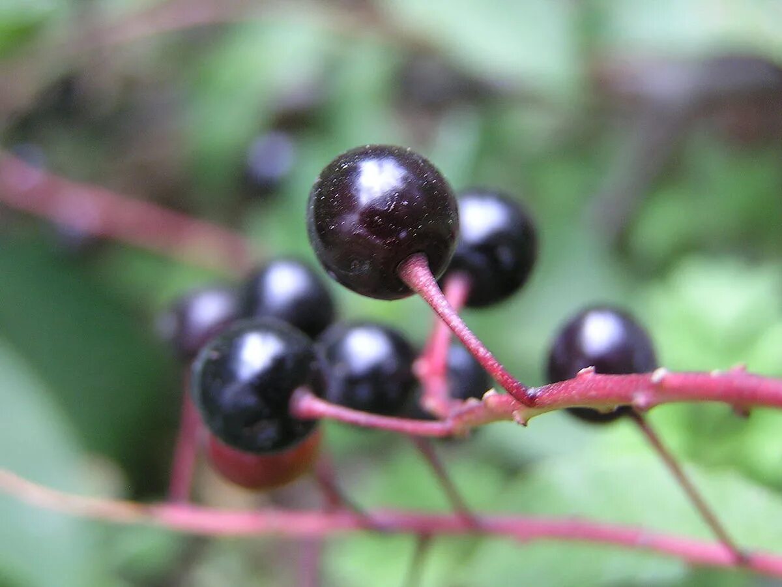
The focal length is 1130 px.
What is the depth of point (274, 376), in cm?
7.0
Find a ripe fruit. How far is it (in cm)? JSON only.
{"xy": [380, 218], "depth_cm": 6.0}
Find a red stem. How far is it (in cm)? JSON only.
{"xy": [363, 419], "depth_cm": 6.8}
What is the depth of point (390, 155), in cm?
6.1
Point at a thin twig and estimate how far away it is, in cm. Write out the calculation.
Location: (688, 488)
Edge pixels: (633, 411), (741, 563)
Apparent span = sqrt((741 - 633)^2 + (563 - 411)^2) = 186 px
Real span ≈ 1.2 cm
Depth = focal length * real span / apparent span = 1130 * 1.2 / 186 = 7.3 cm
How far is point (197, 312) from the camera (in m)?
0.090
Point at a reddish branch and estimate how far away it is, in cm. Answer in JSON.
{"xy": [455, 322], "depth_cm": 5.8}
